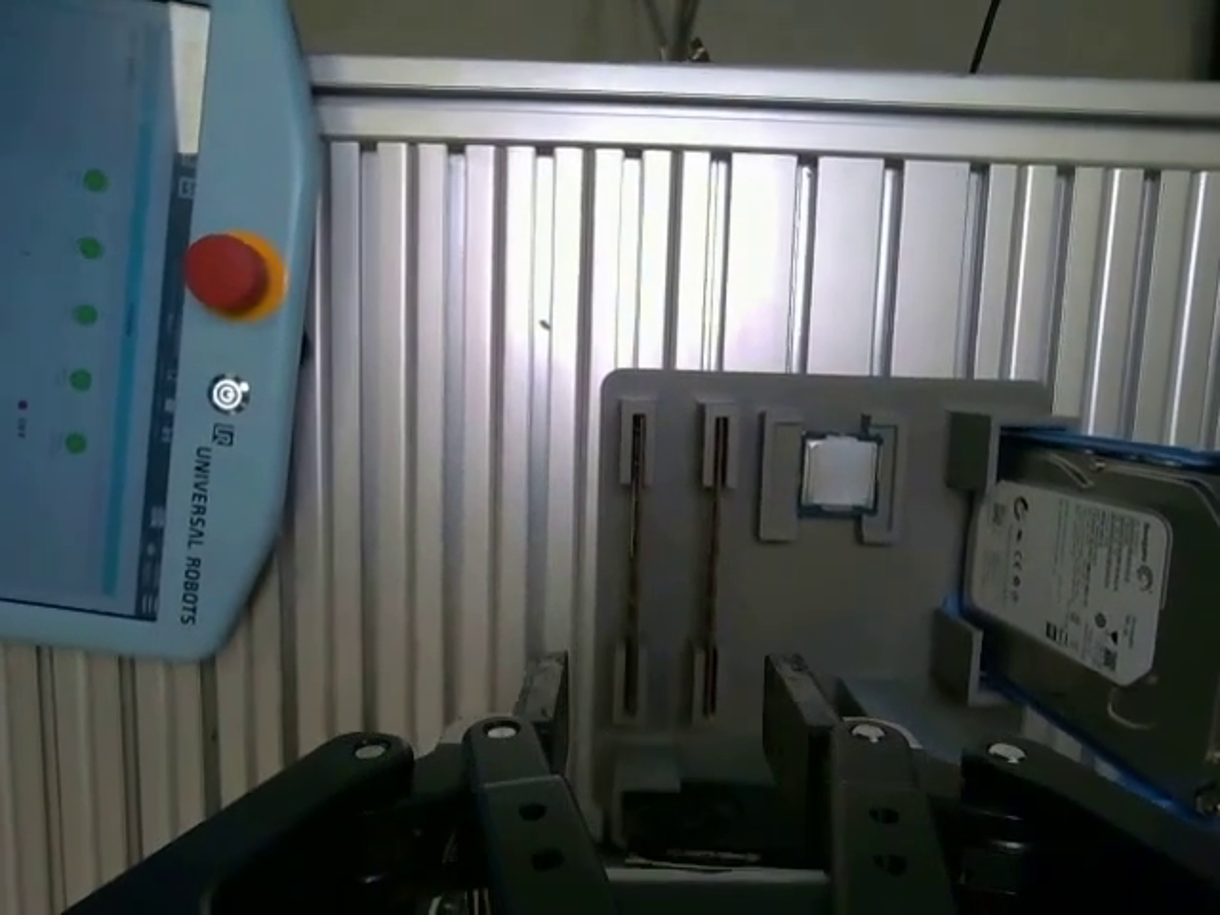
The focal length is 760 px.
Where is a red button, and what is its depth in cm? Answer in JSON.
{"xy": [225, 271], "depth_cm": 29.2}
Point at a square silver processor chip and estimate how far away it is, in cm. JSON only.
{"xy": [841, 462], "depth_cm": 33.5}
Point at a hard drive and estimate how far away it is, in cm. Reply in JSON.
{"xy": [1095, 532], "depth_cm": 26.1}
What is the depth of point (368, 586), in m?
0.361
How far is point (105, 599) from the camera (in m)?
0.332
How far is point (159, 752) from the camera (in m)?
0.370
